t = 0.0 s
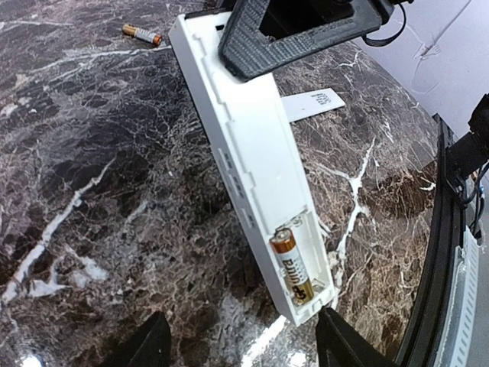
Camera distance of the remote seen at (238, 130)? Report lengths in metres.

0.092 metres

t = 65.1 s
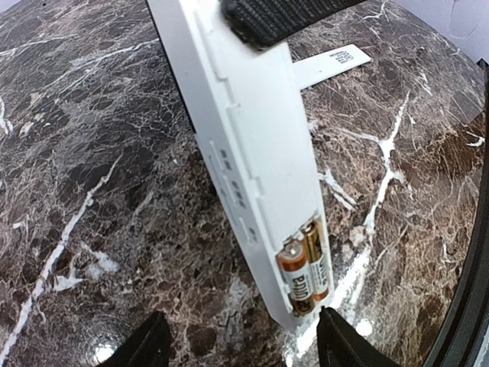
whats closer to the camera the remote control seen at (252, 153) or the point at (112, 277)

the remote control seen at (252, 153)

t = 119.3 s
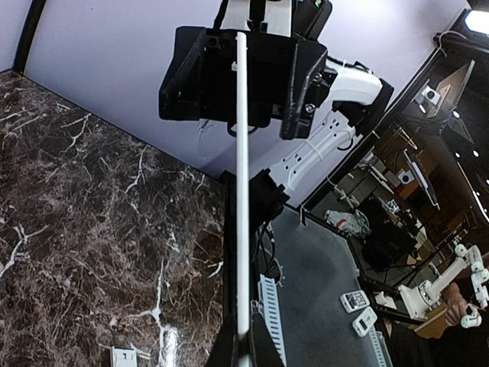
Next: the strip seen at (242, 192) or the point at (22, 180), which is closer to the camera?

the strip seen at (242, 192)

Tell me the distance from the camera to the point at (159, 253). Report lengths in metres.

0.420 metres

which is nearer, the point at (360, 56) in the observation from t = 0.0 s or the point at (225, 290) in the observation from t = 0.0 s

the point at (225, 290) in the observation from t = 0.0 s

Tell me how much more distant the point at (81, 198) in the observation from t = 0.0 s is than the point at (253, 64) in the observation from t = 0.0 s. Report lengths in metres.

0.044 metres

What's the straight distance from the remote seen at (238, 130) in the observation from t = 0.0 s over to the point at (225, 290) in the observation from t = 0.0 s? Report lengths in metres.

0.088 metres

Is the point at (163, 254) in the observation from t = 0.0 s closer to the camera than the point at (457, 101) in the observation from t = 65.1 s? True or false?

true

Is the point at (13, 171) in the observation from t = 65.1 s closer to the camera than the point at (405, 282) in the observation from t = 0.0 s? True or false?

true

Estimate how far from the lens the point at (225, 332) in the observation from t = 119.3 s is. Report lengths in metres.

0.076 metres

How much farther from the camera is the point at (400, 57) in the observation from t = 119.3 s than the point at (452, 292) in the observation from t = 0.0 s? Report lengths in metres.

0.370 metres

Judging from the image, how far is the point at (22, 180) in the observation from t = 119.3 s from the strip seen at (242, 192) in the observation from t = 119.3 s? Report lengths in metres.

0.425 metres

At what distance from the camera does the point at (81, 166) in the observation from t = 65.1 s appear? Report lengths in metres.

0.152 metres

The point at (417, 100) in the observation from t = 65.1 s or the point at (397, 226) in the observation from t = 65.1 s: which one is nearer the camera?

the point at (397, 226) in the observation from t = 65.1 s

